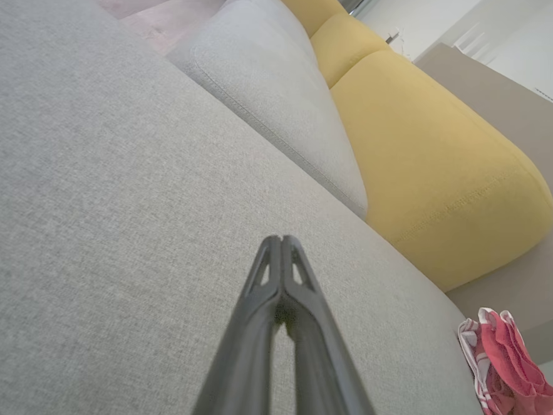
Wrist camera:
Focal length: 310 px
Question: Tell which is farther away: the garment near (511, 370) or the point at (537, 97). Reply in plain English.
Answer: Of the garment near (511, 370) and the point at (537, 97), the more remote from the camera is the point at (537, 97).

